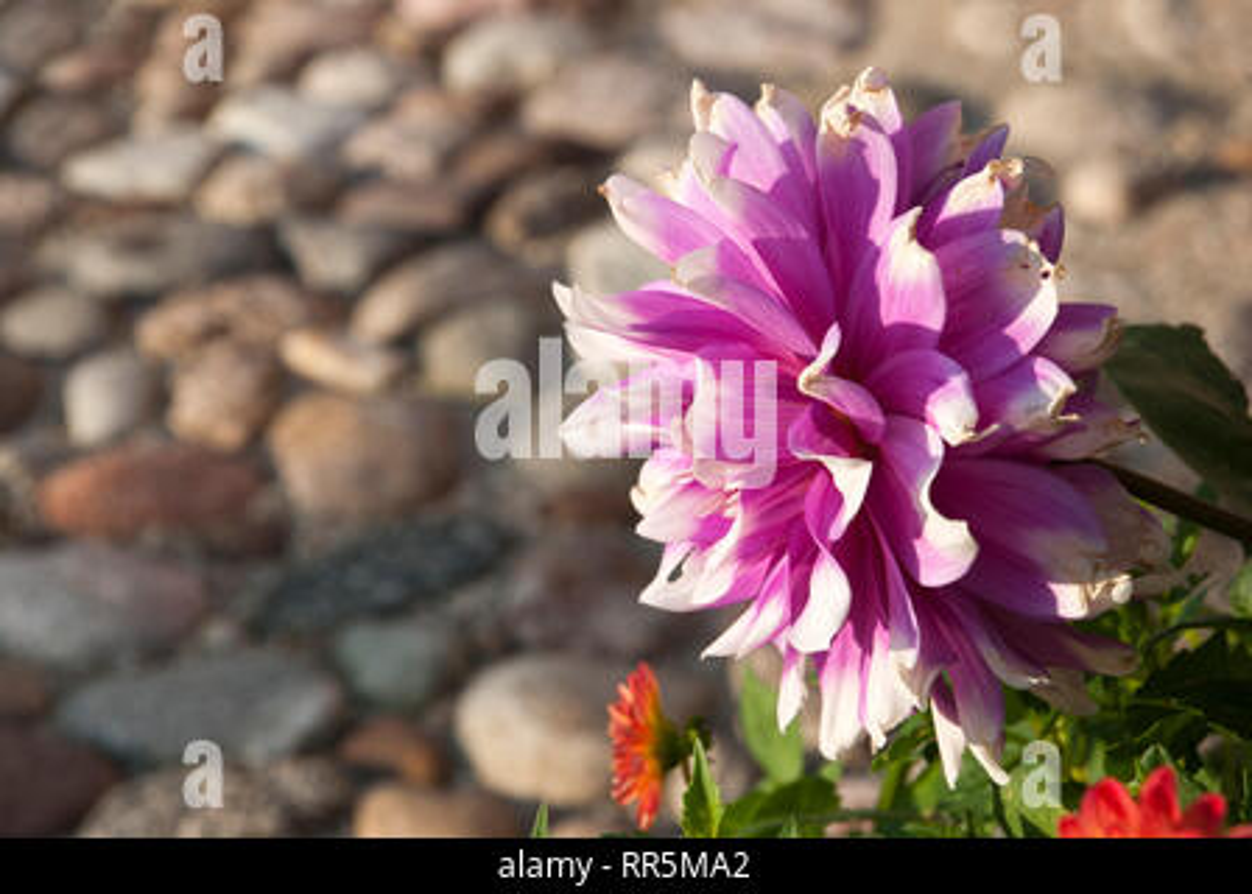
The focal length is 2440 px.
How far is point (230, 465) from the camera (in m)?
1.408
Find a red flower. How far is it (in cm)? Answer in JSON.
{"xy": [641, 744], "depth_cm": 64.3}
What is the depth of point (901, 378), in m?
0.504
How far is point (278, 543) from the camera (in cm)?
134.8
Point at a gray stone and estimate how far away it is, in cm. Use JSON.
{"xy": [208, 708], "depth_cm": 118.7}
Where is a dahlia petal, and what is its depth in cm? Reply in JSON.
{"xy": [853, 185], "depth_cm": 52.1}
